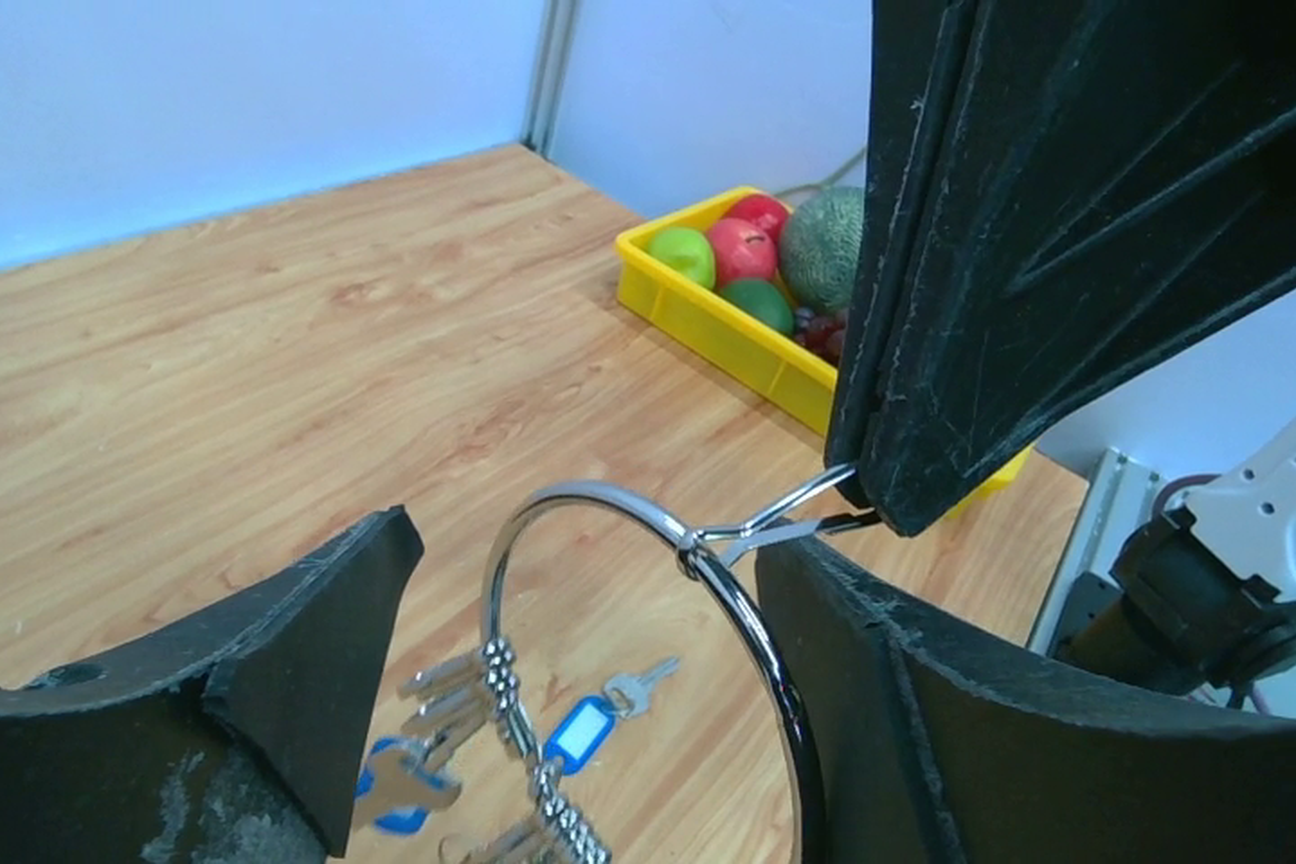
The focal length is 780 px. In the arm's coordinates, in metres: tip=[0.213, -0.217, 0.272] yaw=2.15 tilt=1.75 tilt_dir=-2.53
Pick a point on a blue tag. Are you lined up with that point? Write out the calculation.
Blue tag: pixel (576, 738)
Spot straight below the gripper: below the image
Error right in the image ≈ 0.051 m
Error up in the image ≈ 0.100 m
Image right, in the arm's axes = (cos(yaw), sin(yaw)) = (cos(2.15), sin(2.15)) = (-0.547, 0.837)
Image up, in the arm's axes = (-sin(yaw), cos(yaw)) = (-0.837, -0.547)
Move = error right × image right + error up × image up = 0.051 × (-0.547, 0.837) + 0.100 × (-0.837, -0.547) = (-0.112, -0.012) m
New position = tip + move = (0.213, -0.217) + (-0.112, -0.012) = (0.101, -0.229) m
Distance to move = √((-0.112)² + (-0.012)²) = 0.113 m
Lined up (within 0.02 m)? 0.113 ≥ 0.02, so no
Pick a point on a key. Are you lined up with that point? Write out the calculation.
Key: pixel (629, 688)
Spot straight below the gripper: below the image
Error right in the image ≈ 0.080 m
Error up in the image ≈ 0.134 m
Image right, in the arm's axes = (cos(yaw), sin(yaw)) = (cos(2.15), sin(2.15)) = (-0.547, 0.837)
Image up, in the arm's axes = (-sin(yaw), cos(yaw)) = (-0.837, -0.547)
Move = error right × image right + error up × image up = 0.080 × (-0.547, 0.837) + 0.134 × (-0.837, -0.547) = (-0.156, -0.006) m
New position = tip + move = (0.213, -0.217) + (-0.156, -0.006) = (0.057, -0.223) m
Distance to move = √((-0.156)² + (-0.006)²) = 0.156 m
Lined up (within 0.02 m)? 0.156 ≥ 0.02, so no
